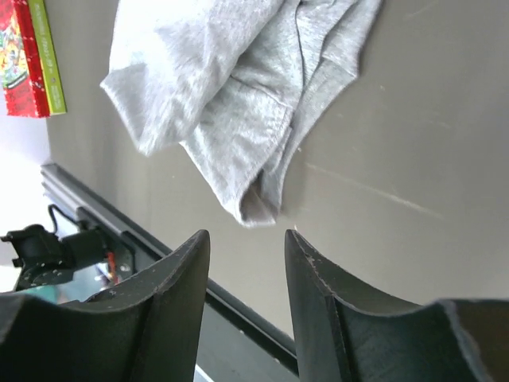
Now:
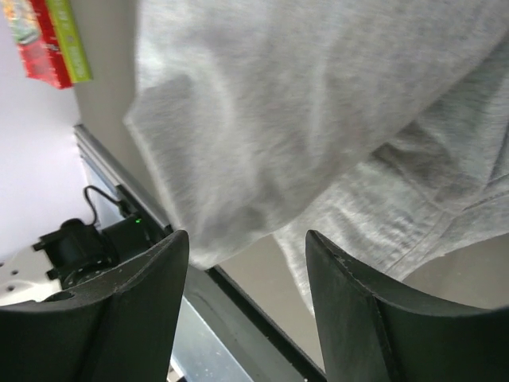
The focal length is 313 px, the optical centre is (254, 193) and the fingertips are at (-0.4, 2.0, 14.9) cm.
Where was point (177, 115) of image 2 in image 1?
[135, 80]
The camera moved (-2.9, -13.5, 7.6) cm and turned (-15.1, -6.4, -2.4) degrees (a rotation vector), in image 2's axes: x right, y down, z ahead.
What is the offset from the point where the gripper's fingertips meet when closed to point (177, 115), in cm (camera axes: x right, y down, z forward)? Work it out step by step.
In image 1: (135, 80)
Lens distortion: small
Without the rotation = (135, 80) rotated by (15.1, 6.4, 2.4) degrees = (167, -24)
Parallax in y = -24 − 115 = -139 px
Pixels from centre = -24 − 193 = -217 px
Depth = (focal length × move down − pixels from centre × move ahead) ÷ parallax = (313 × (-13.5) − (-217) × 7.6) ÷ (-139) = (-4225.5 − (-1649.2)) ÷ (-139) = -2576.3 ÷ (-139) = 18.5 cm
Right of the camera = (x − centre x) × depth ÷ focal length = (177 − 254) × 18.5 ÷ 313 = -4.6 cm
Down from the camera = (y − centre y) × depth ÷ focal length = (115 − 193) × 18.5 ÷ 313 = -4.6 cm
From the fingertips = (right, down, depth) − fingertips = (-4.6, -4.6, 18.5) − (-0.4, 2.0, 14.9) = (-4.2, -6.6, 3.6) cm
Is that point where the fingertips would close? no
